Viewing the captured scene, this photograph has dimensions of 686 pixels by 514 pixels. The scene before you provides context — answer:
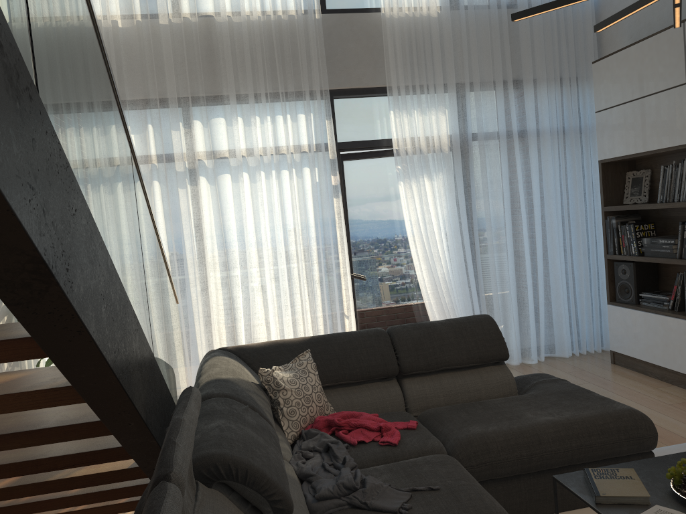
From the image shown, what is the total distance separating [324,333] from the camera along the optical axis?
4837 millimetres

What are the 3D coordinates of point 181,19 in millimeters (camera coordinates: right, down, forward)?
(-1231, -1808, 4522)

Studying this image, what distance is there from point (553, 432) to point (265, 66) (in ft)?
11.1

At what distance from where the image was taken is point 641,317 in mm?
4515

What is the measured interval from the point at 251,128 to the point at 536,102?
246 cm

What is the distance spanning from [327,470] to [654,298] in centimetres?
328

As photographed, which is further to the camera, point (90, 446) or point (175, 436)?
point (90, 446)

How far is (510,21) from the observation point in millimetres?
5166

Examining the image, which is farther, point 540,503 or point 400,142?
point 400,142

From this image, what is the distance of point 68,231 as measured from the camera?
1061mm

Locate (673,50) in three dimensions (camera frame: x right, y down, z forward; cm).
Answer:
(219, -137, 393)

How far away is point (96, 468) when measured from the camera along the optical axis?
2.33 metres

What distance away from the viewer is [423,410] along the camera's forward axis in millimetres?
3179

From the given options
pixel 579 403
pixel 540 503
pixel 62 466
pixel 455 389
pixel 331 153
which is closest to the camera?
pixel 62 466

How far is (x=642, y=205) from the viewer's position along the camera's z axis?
14.5 feet

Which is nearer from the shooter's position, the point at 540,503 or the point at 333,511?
the point at 333,511

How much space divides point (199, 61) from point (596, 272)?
12.4 ft

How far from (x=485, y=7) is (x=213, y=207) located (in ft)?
9.14

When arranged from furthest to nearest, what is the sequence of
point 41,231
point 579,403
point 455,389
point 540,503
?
point 455,389
point 579,403
point 540,503
point 41,231

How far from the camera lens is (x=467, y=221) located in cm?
499

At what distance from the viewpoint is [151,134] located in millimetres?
4616

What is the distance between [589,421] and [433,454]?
75cm

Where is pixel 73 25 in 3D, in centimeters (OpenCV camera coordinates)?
(-66, -57, 145)
